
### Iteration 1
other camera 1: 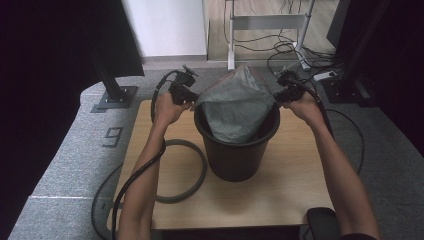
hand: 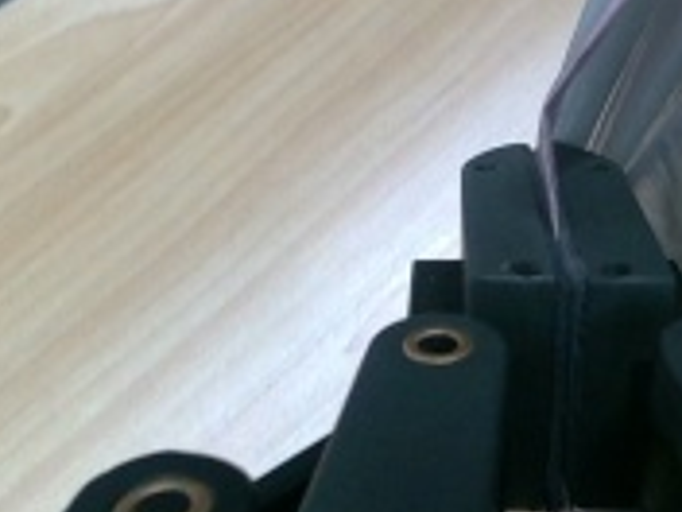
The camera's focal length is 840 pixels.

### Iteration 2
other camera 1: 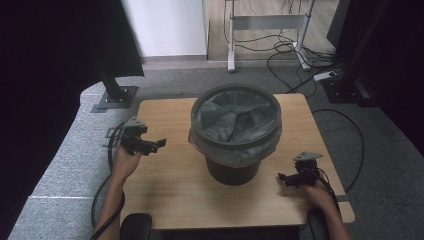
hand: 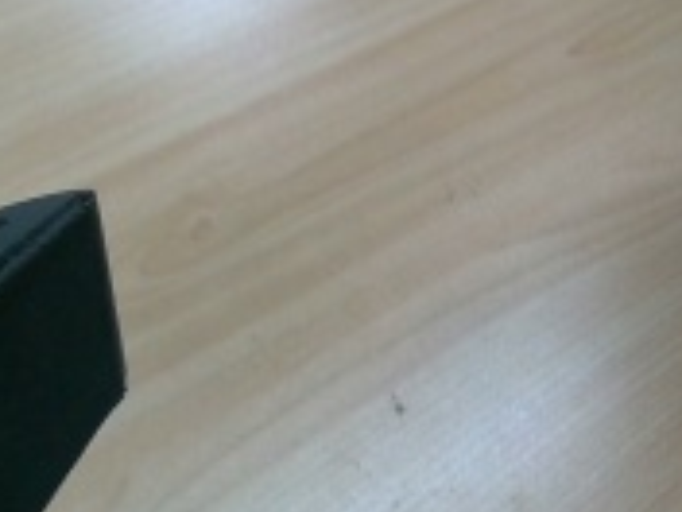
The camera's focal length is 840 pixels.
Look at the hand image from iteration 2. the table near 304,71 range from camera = 32 cm.
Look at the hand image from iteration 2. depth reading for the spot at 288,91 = 32 cm.
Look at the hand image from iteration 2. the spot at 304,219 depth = 29 cm.
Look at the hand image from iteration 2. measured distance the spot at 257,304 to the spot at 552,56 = 15 cm.
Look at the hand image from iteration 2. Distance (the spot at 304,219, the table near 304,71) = 7 cm.
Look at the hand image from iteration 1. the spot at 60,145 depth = 36 cm.
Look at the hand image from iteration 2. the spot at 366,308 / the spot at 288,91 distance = 10 cm.
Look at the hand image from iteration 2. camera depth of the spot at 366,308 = 27 cm.
